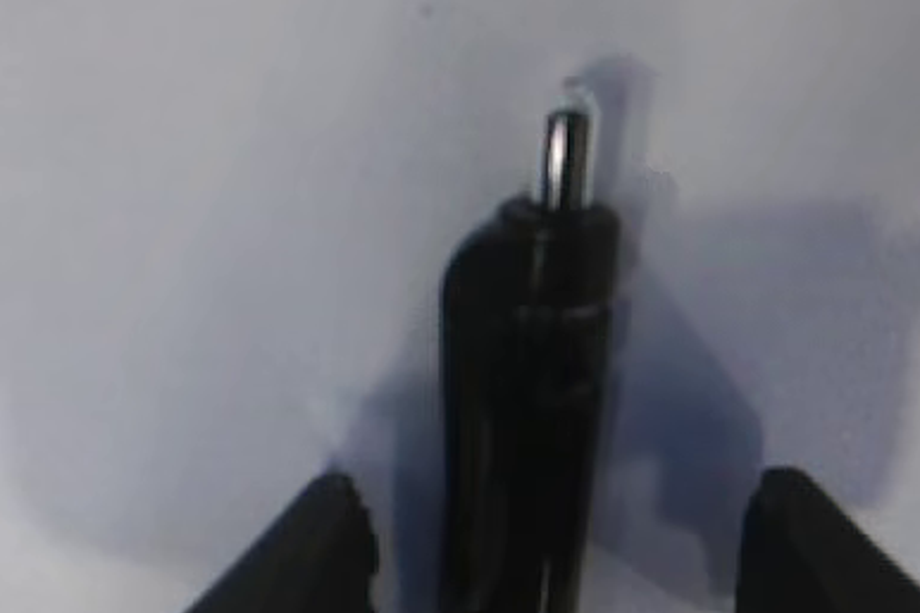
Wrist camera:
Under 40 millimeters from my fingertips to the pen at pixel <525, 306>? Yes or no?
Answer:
yes
